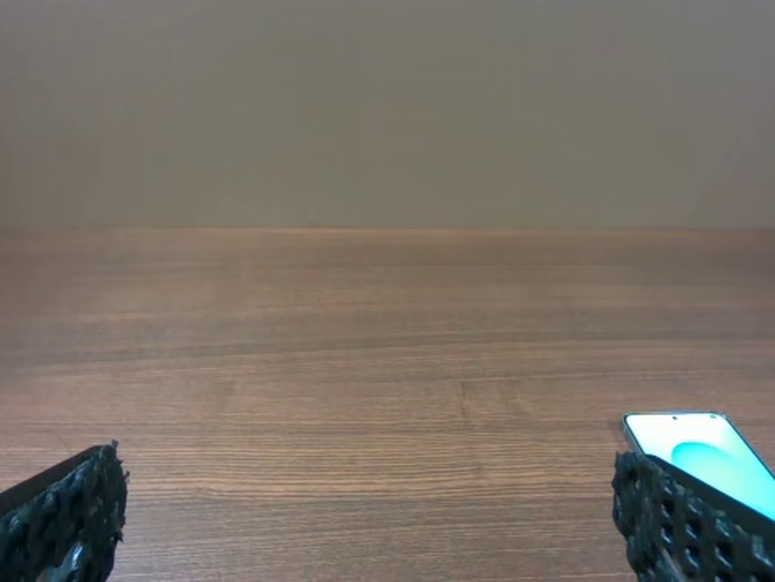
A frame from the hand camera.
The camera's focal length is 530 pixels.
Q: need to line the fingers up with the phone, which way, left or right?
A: right
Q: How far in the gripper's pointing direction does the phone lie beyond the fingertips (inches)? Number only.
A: 7.3
